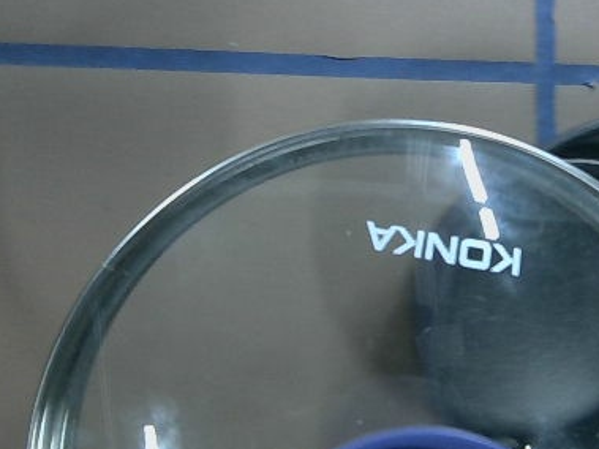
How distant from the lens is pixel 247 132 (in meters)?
0.34

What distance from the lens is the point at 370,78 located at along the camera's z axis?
1.129 feet

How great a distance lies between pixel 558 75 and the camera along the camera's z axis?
345 millimetres

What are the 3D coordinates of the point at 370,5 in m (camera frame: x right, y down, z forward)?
(0.034, -0.104, 0.343)

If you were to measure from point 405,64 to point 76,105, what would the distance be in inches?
6.03

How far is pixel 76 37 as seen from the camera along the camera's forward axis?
34.3 cm

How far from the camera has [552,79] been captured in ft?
1.13

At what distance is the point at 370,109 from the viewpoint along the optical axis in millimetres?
345

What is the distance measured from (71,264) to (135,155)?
0.06 metres

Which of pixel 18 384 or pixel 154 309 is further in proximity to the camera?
pixel 18 384

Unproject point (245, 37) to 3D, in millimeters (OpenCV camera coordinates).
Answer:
(-25, -88, 343)

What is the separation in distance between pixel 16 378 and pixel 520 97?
0.27 m

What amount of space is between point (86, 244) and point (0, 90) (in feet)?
0.26

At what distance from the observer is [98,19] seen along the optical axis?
1.124 feet

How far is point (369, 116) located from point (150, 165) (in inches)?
4.08

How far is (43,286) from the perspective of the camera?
344mm

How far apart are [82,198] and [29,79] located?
0.06 meters

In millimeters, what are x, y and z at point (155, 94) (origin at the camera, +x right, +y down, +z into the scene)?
(-66, -60, 344)

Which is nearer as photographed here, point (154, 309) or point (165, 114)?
point (154, 309)

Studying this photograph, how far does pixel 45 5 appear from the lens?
0.34 m
